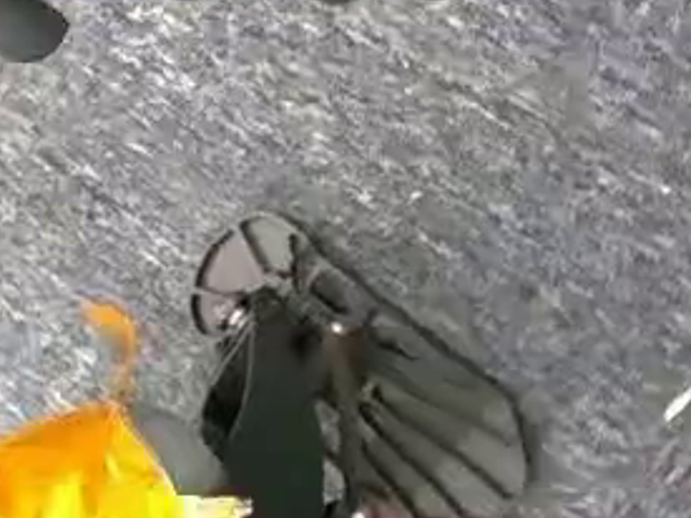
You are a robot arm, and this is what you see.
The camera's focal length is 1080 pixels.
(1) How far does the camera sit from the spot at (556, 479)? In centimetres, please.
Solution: 70.2
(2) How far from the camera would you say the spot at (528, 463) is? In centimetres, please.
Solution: 70.5
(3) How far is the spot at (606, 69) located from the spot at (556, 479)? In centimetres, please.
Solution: 25.6
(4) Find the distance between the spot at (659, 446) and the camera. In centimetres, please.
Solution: 68.2
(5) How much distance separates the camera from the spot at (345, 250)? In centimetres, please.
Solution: 74.0
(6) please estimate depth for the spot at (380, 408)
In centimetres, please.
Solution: 72.0
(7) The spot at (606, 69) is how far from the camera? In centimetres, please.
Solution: 68.2
